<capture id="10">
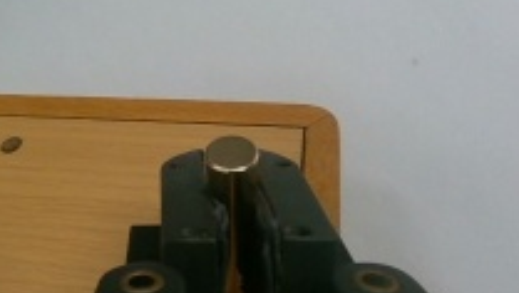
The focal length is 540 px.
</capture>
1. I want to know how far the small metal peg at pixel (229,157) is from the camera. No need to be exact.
0.09 meters
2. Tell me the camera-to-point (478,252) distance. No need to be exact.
0.18 meters
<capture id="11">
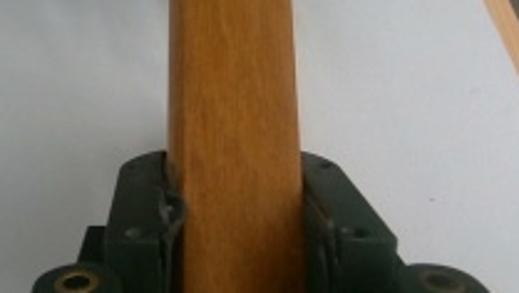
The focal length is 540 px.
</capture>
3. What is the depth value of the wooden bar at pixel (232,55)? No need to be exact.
0.10 meters
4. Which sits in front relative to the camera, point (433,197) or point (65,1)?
point (65,1)
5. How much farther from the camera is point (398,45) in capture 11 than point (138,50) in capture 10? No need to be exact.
0.16 meters
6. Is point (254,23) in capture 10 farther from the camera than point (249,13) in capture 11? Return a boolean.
true
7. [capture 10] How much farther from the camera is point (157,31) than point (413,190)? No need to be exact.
0.05 meters
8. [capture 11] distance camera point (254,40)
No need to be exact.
0.11 meters
